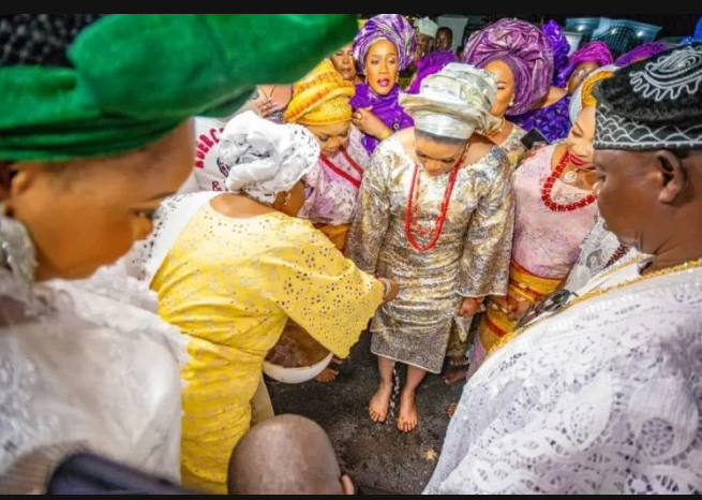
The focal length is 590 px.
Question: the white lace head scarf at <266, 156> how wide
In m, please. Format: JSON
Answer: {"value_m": 0.3}

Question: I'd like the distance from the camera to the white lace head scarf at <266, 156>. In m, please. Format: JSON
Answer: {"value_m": 1.7}

